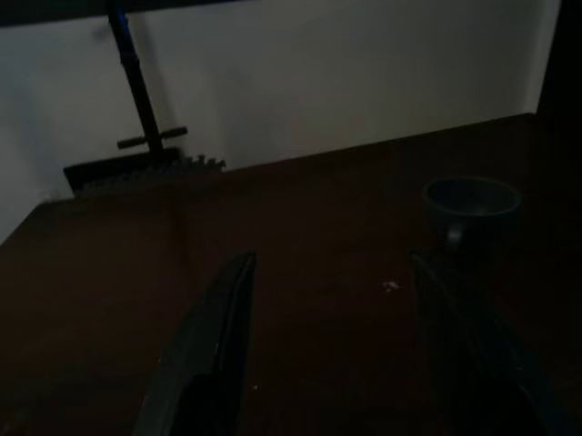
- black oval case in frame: No.
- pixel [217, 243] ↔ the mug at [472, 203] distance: 29.3 cm.
